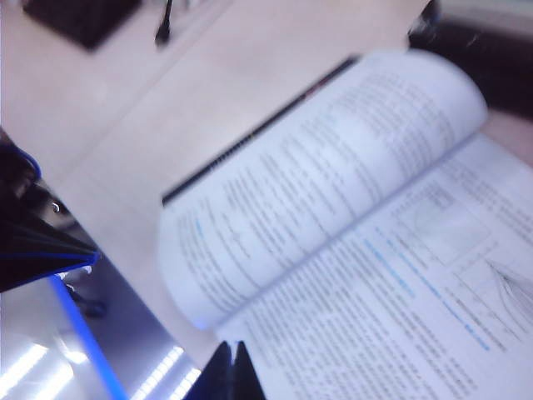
[INFO] the open pages near (351, 251) sideways correction (millimeters; count left as positive): -66
[INFO] forward gripper travel left to the open pages near (351, 251) (millimeters): 164
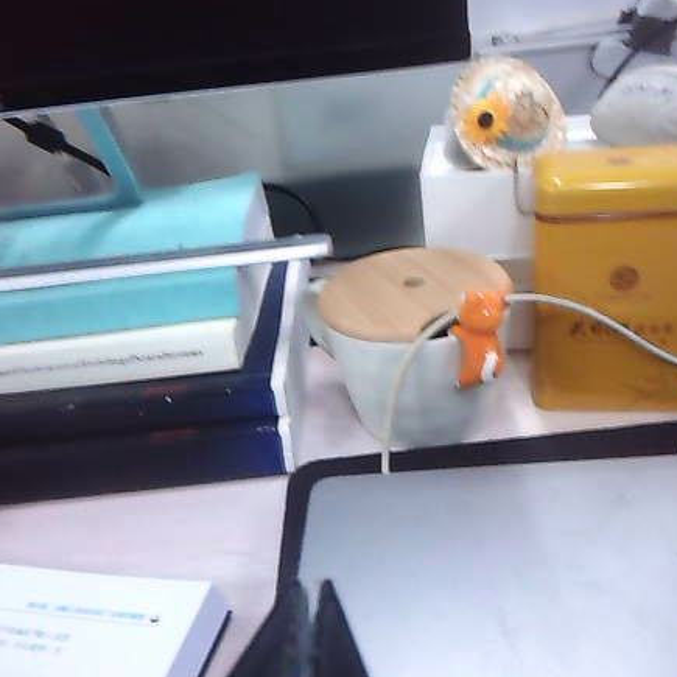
[INFO] the yellow tin near (621, 276) sideways correction (millimeters; positive means left): -125
[INFO] forward gripper travel left to the yellow tin near (621, 276) (millimeters): 257
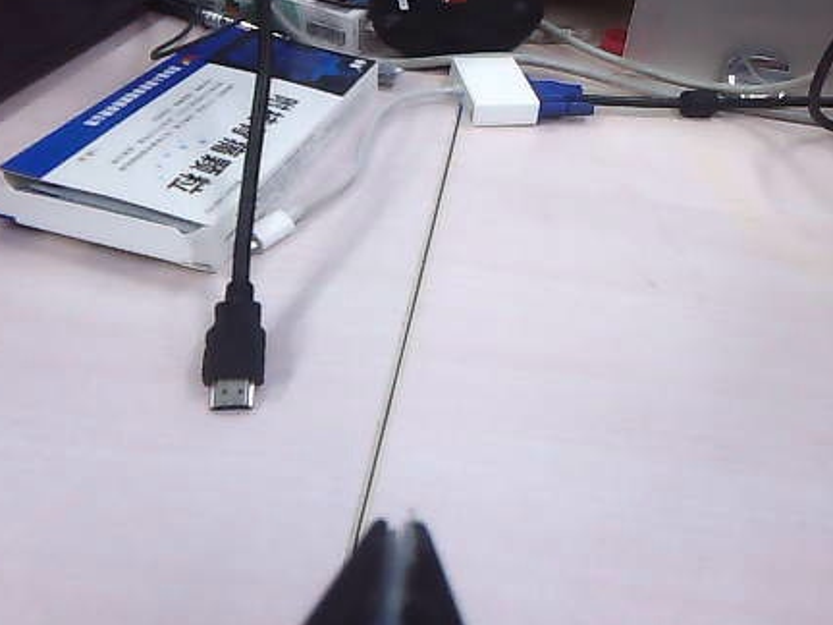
[INFO] the blue-white box near (180, 141) sideways correction (millimeters; use signs: + is left): 132
[INFO] forward gripper travel left to the HDMI plug near (232, 361) (millimeters): 173
